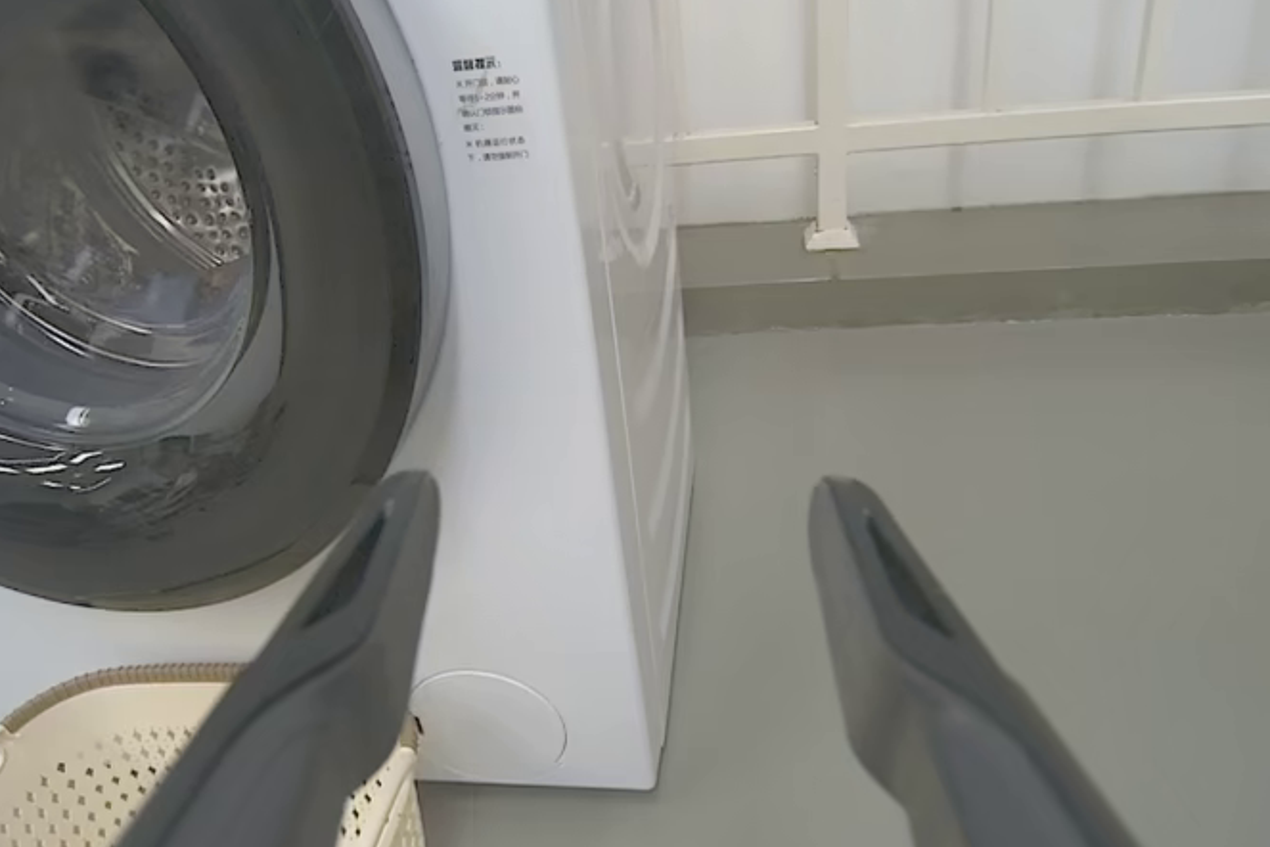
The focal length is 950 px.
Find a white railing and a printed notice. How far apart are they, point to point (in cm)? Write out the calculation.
White railing: at (1018, 125), depth ≈ 115.1 cm
Printed notice: at (489, 87), depth ≈ 40.9 cm
Difference across the image ≈ 58.6 cm
Depth difference = 115.1 - 40.9 = 74.2 cm
Total distance = √(difference across the image² + depth difference²) = √(58.6² + 74.2²) = 94.5 cm
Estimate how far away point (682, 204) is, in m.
1.23
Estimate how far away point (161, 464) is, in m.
0.50
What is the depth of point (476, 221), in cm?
43.7
